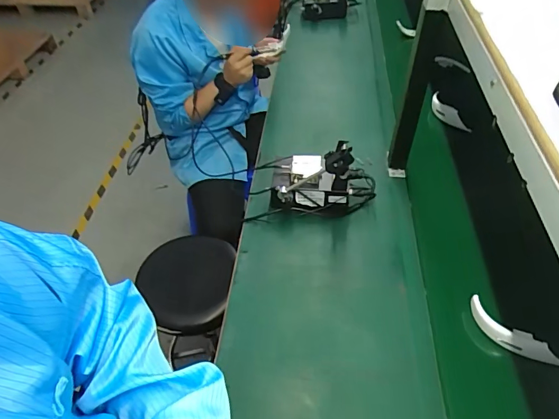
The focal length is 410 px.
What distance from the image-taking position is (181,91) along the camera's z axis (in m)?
1.213

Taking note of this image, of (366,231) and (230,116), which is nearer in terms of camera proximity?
(366,231)

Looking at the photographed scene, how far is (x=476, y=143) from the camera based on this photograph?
46.78 inches

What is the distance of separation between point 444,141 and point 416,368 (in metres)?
0.774

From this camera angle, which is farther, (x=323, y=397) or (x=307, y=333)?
(x=307, y=333)

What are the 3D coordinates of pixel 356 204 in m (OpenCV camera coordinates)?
(0.183, -0.012, 0.970)

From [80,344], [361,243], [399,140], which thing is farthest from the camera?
[399,140]

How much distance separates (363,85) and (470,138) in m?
0.442

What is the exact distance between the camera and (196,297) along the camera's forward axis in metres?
1.076

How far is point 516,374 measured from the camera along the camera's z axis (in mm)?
758

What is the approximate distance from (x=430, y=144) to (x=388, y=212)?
0.394m

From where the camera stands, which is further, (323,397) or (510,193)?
(510,193)

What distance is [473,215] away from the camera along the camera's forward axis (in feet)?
3.961

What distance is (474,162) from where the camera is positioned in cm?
119.3

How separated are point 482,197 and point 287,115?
2.293 ft

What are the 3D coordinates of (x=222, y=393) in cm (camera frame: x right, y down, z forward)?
(-5.1, 16.6, 36.8)

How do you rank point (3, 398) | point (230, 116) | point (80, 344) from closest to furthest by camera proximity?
point (3, 398), point (80, 344), point (230, 116)

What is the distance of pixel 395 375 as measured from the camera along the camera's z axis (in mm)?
699

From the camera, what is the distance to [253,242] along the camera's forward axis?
2.972 feet

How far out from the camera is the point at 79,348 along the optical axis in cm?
36.2

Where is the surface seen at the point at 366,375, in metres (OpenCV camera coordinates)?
(0.149, 0.285, 0.701)

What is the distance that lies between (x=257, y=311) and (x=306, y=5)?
141.3 cm

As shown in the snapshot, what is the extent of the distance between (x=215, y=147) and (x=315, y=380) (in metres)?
0.804
